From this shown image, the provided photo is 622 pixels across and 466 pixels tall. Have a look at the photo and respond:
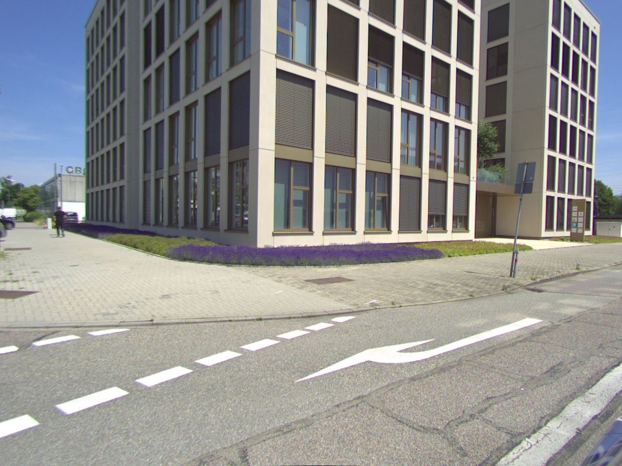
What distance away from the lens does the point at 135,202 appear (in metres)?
32.0

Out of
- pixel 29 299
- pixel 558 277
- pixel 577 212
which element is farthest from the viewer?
pixel 577 212

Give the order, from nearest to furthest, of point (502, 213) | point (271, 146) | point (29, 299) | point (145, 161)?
point (29, 299)
point (271, 146)
point (145, 161)
point (502, 213)

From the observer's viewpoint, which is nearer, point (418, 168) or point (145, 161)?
point (418, 168)

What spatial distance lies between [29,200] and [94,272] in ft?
262

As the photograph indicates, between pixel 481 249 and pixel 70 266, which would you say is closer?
pixel 70 266

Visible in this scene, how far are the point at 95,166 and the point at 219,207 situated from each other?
31.2 metres

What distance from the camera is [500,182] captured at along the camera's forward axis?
34104 millimetres

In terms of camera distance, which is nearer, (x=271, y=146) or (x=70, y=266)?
(x=70, y=266)

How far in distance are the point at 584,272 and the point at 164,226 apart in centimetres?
2173

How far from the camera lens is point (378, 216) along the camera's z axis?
20676 millimetres

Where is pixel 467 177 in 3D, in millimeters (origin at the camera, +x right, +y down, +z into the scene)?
(10389, -3535, 25285)

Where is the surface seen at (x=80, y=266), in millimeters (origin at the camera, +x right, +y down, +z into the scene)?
(-6672, 922, 11354)

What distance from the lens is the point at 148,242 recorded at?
16.4 metres

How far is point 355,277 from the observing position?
10.6m

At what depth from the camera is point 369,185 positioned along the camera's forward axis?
66.1 ft

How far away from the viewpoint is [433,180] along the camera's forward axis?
22994 millimetres

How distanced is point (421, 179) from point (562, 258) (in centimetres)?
806

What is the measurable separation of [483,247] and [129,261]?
1574cm

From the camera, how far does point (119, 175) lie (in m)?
33.7

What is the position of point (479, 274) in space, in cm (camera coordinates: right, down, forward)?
(530, 125, 1201)

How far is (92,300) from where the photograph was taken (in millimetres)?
7422

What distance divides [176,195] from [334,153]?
10.5 m
